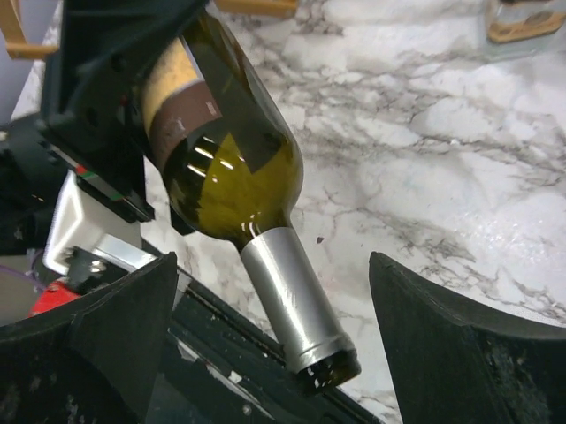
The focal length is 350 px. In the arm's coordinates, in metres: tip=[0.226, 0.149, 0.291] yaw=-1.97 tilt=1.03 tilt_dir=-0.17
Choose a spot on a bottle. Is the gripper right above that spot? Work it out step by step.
Bottle: pixel (226, 155)
Spot straight below the gripper: (272, 259)
Offset right in the picture ~ -0.022 m
Offset up in the picture ~ 0.048 m
Picture right, in the arm's axes = (cos(yaw), sin(yaw)) = (cos(-1.97), sin(-1.97)) = (-0.389, -0.921)
Picture up, in the arm's axes = (-sin(yaw), cos(yaw)) = (0.921, -0.389)
Move = offset right * picture right + offset up * picture up = -0.022 * (-0.389, -0.921) + 0.048 * (0.921, -0.389) = (0.053, 0.002) m
New position = tip + move = (0.226, 0.149) + (0.053, 0.002) = (0.279, 0.151) m
Length of the move = sqrt(0.053**2 + 0.002**2) = 0.053 m
Lined up (within 0.02 m)? 0.053 >= 0.02, so no
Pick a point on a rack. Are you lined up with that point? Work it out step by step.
Rack: pixel (19, 48)
Spot straight below the gripper: (272, 259)
Offset right in the picture ~ -0.364 m
Offset up in the picture ~ 0.245 m
Picture right, in the arm's axes = (cos(yaw), sin(yaw)) = (cos(-1.97), sin(-1.97)) = (-0.389, -0.921)
Picture up, in the arm's axes = (-sin(yaw), cos(yaw)) = (0.921, -0.389)
Move = offset right * picture right + offset up * picture up = -0.364 * (-0.389, -0.921) + 0.245 * (0.921, -0.389) = (0.367, 0.240) m
New position = tip + move = (0.226, 0.149) + (0.367, 0.240) = (0.593, 0.389) m
Length of the move = sqrt(0.367**2 + 0.240**2) = 0.439 m
Lined up (within 0.02 m)? 0.439 >= 0.02, so no
